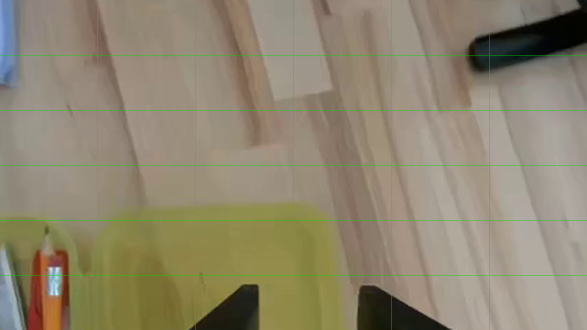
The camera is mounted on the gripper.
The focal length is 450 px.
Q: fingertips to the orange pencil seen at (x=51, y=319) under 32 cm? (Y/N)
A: Y.
